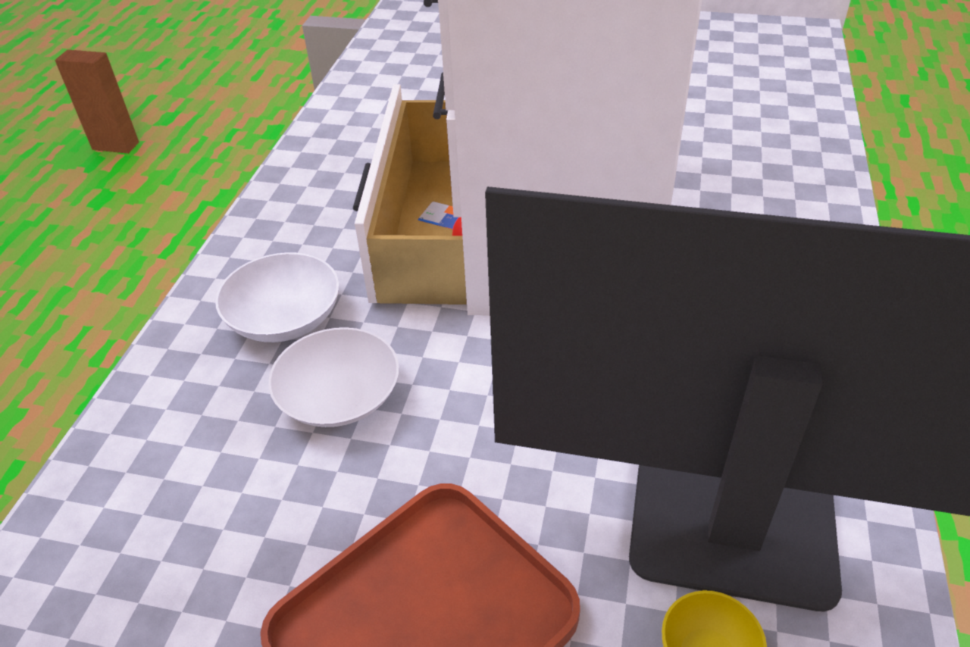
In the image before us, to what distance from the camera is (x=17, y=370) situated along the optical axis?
241.5cm

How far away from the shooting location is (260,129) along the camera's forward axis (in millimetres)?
3332

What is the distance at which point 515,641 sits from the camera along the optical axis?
33.29 inches

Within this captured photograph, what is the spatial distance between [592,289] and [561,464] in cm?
33.9

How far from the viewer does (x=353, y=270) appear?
127.5 centimetres

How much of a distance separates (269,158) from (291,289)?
0.382 m

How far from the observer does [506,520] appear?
95.1cm

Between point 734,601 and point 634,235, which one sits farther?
point 734,601

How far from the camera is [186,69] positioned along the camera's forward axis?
371.9cm

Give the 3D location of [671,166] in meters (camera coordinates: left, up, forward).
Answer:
(-0.225, 0.189, 1.004)

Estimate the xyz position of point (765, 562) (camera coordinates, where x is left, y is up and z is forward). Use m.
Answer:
(-0.300, -0.255, 0.892)

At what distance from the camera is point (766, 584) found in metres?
0.874

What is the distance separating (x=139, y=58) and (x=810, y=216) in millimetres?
3405

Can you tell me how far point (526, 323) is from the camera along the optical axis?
0.777m

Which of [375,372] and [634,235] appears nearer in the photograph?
[634,235]

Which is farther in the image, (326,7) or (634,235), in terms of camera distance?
(326,7)

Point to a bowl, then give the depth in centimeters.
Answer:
[333, 376], 111.3 centimeters

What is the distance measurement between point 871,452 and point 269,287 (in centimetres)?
83.2
